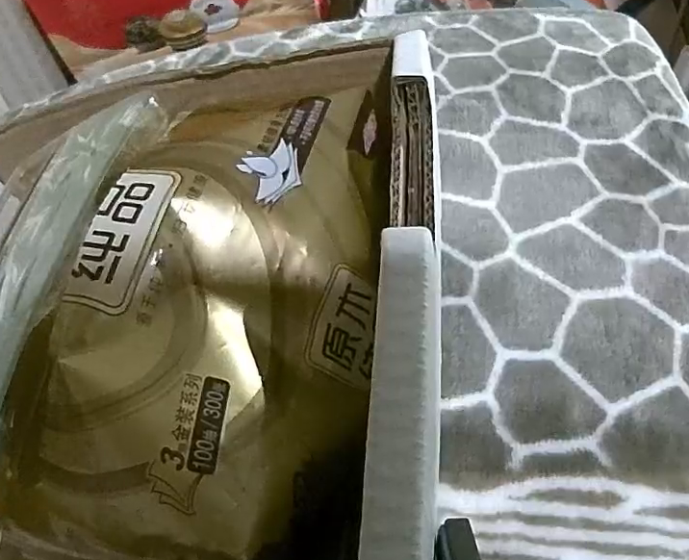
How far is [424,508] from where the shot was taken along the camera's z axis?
0.264 ft

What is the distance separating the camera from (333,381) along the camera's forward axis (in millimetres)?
110

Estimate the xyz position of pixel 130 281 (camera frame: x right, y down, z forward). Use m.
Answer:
(-0.045, -0.001, 0.118)

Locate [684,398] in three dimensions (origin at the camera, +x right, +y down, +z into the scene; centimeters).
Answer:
(9.3, 3.0, 14.1)

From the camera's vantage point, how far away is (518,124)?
22.1 centimetres

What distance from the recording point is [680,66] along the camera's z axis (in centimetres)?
43.0

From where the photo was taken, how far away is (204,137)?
0.145 m

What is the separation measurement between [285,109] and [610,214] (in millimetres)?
112

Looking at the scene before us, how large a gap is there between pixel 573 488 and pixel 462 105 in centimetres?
16.0

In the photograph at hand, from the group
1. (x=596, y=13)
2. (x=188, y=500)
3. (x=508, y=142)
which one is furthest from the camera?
(x=596, y=13)

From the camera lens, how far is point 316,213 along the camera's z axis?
0.411ft

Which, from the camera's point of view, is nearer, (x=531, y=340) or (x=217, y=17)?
(x=531, y=340)

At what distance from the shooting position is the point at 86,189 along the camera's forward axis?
0.138 m

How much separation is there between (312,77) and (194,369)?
0.097 m

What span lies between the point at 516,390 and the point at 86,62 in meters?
0.703

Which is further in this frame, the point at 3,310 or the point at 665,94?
the point at 665,94

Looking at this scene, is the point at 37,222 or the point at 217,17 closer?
the point at 37,222

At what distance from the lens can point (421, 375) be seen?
0.092m

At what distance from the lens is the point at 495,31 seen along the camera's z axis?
0.267 meters

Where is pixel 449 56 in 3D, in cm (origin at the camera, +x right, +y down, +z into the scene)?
(4.6, -10.5, 25.9)

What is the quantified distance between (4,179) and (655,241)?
0.244 meters

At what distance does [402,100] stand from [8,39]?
0.744m

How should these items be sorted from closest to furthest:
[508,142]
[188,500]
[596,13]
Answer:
1. [188,500]
2. [508,142]
3. [596,13]
